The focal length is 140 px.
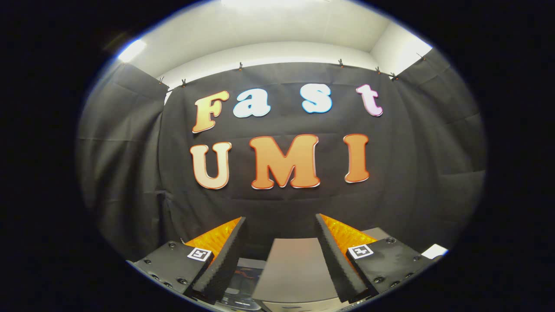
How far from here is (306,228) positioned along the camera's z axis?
0.73 metres

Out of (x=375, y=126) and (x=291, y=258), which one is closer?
(x=291, y=258)

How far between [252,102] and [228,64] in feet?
2.08

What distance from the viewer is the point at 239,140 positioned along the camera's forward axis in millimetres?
817

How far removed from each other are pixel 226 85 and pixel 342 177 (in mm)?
1080

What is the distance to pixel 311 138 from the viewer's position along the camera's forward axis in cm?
76.2

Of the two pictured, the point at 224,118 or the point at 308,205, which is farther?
the point at 224,118

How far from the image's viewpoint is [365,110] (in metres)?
0.74

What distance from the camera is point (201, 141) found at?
2.796 feet

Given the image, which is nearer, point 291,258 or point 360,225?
point 291,258

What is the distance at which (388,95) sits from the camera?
71.4 centimetres

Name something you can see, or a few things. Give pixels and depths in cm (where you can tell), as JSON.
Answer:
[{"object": "black cloth wall", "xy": [282, 203], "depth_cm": 75.8}, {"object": "bright lamp", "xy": [132, 50]}, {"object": "grey flat-topped box", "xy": [295, 268]}]

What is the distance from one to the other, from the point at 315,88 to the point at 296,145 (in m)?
0.47

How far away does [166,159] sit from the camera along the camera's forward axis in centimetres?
82.0

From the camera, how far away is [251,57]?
898 millimetres

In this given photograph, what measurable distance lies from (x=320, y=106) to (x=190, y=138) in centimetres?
91.4

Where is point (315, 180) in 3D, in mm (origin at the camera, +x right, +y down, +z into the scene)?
(187, 119, 746)

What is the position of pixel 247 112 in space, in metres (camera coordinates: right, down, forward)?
(-0.212, -0.358, 0.833)
